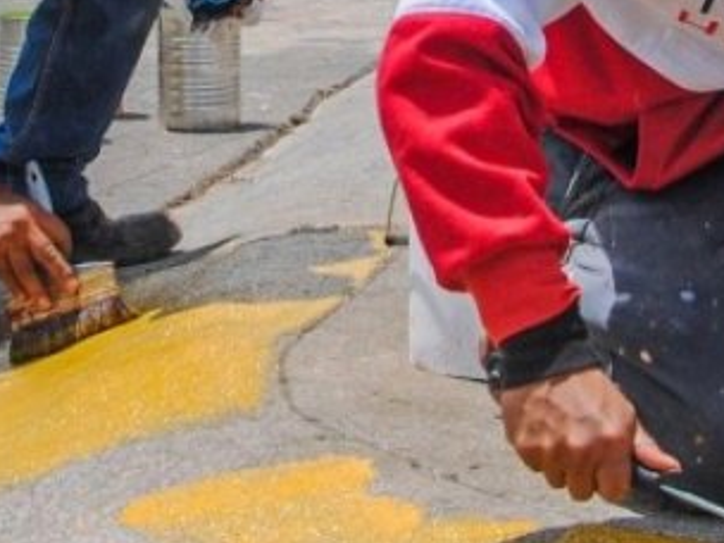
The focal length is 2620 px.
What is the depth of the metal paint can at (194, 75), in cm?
644.5
